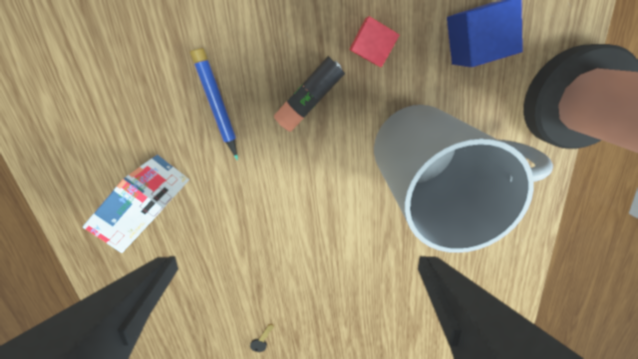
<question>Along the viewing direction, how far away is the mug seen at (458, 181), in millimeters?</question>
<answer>279 mm.</answer>
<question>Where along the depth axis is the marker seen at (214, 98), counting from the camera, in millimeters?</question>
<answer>270 mm.</answer>
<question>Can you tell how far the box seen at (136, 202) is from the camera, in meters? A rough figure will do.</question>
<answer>0.25 m.</answer>
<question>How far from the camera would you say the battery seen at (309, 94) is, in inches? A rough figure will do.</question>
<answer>10 in.</answer>
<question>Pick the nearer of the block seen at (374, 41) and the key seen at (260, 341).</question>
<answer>The block.</answer>
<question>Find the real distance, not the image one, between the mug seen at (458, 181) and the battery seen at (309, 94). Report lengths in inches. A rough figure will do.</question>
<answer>6 in.</answer>
